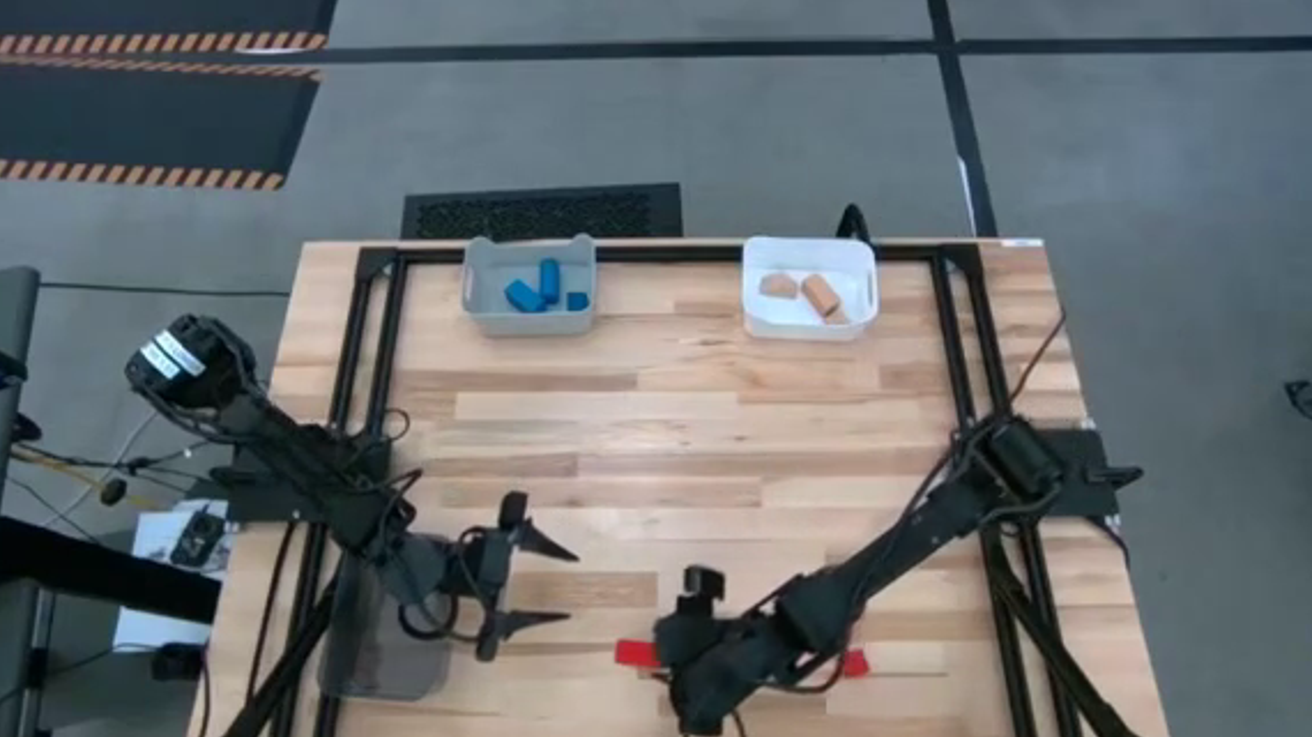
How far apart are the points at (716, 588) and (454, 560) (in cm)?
30.2
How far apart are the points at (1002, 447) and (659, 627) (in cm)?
39.7
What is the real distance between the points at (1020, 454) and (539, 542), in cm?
51.9
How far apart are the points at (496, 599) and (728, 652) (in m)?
0.28
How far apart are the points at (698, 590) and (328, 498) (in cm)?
41.6
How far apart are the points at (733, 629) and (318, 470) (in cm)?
46.1
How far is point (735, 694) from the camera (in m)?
0.68
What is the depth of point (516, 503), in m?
0.85
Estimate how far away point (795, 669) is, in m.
0.72
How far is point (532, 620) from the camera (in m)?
0.82
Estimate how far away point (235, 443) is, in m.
0.68
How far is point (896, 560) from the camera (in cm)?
67.4
